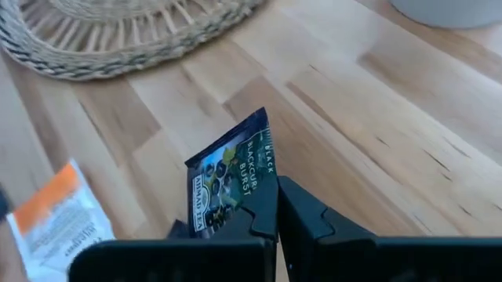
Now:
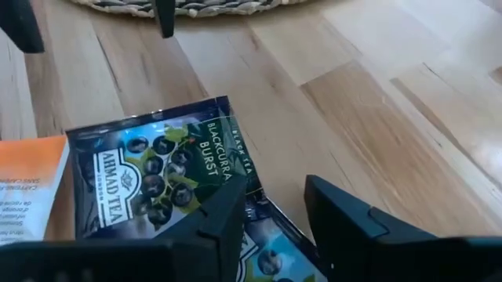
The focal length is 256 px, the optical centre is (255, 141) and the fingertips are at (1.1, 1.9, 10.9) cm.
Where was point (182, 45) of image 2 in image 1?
[138, 92]
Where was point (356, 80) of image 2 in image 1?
[261, 90]
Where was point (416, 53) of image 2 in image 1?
[303, 58]
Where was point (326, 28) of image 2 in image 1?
[237, 52]
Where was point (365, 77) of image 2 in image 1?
[268, 87]
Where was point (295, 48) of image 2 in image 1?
[216, 74]
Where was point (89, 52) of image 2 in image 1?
[76, 115]
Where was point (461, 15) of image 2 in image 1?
[337, 16]
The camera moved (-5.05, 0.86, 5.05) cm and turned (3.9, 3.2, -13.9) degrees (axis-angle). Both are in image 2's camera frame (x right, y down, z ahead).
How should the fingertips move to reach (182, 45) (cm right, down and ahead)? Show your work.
Match in image 1: (138, 92)
Lens distortion: small
Without the rotation = (138, 92) rotated by (-3.9, -3.2, 13.9) degrees = (136, 80)
Disparity in x = 136 − 182 = -46 px
Pixels from centre = 136 − 255 = -119 px
Depth = (focal length × move right − pixels from centre × move ahead) ÷ disparity = (256 × (-5.05) − (-119) × 5.05) ÷ (-46) = (-1292.8 − (-600.95)) ÷ (-46) = -691.85 ÷ (-46) = 15.0 cm
Right of the camera = (x − centre x) × depth ÷ focal length = (182 − 255) × 15.0 ÷ 256 = -4.3 cm
Down from the camera = (y − centre y) × depth ÷ focal length = (45 − 141) × 15.0 ÷ 256 = -5.6 cm
Offset = (right, down, depth) − fingertips = (-4.3, -5.6, 15.0) − (1.1, 1.9, 10.9) = (-5.4, -7.5, 4.1) cm
Between the fingers? no
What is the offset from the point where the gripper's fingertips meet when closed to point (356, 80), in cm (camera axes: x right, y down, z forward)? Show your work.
Match in image 1: (261, 90)
Lens distortion: small
Without the rotation = (261, 90) rotated by (-3.9, -3.2, 13.9) degrees = (257, 109)
Disparity in x = 257 − 356 = -99 px
Pixels from centre = 257 − 255 = 2 px
Depth = (focal length × move right − pixels from centre × move ahead) ÷ disparity = (256 × (-5.05) − 2 × 5.05) ÷ (-99) = (-1292.8 − 10.1) ÷ (-99) = -1302.9 ÷ (-99) = 13.2 cm
Right of the camera = (x − centre x) × depth ÷ focal length = (356 − 255) × 13.2 ÷ 256 = 5.2 cm
Down from the camera = (y − centre y) × depth ÷ focal length = (80 − 141) × 13.2 ÷ 256 = -3.1 cm
Offset = (right, down, depth) − fingertips = (5.2, -3.1, 13.2) − (1.1, 1.9, 10.9) = (4.1, -5.0, 2.3) cm
Between the fingers? no
